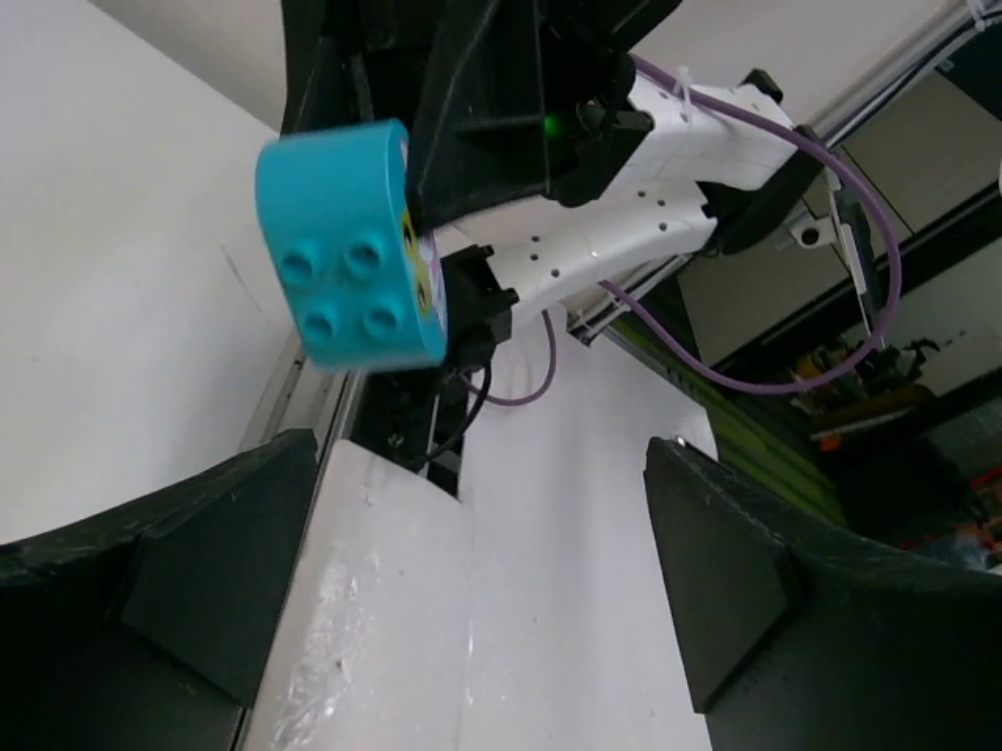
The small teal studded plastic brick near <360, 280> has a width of 0.033 m.
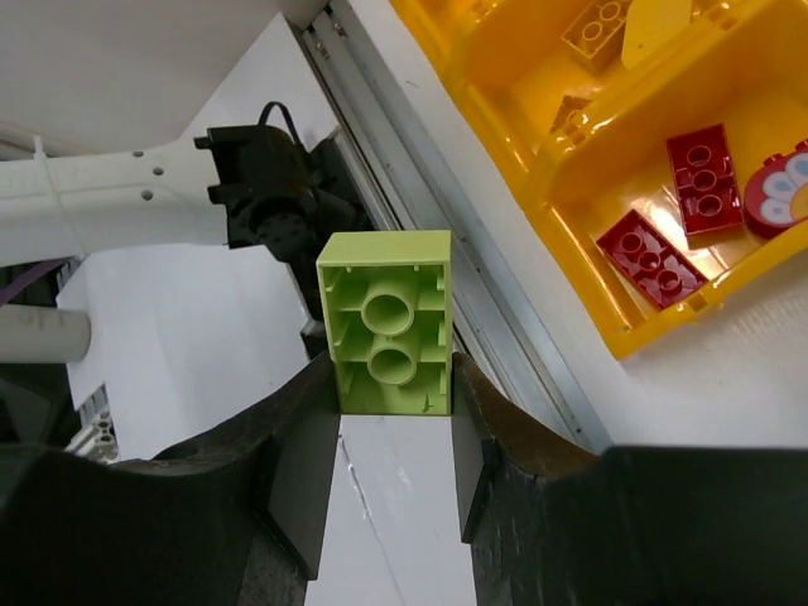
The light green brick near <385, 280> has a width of 0.030 m.
